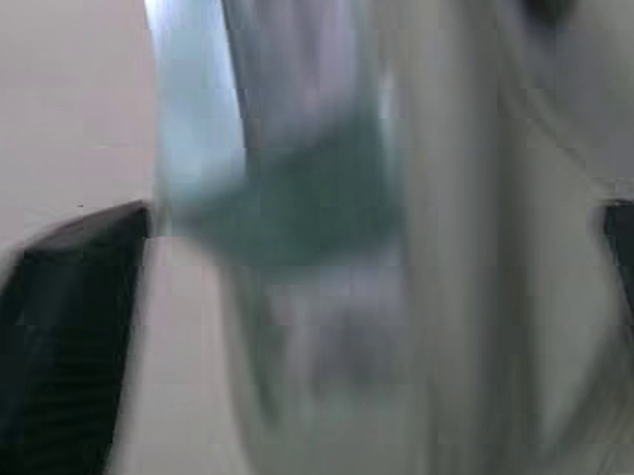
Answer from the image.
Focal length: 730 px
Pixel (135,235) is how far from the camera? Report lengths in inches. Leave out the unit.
3.8
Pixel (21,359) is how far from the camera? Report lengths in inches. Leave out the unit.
2.5
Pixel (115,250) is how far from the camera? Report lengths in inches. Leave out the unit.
3.4
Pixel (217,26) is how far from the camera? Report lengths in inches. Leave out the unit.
6.8
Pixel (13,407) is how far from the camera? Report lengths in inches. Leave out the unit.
2.4
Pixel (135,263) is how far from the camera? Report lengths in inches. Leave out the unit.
3.8
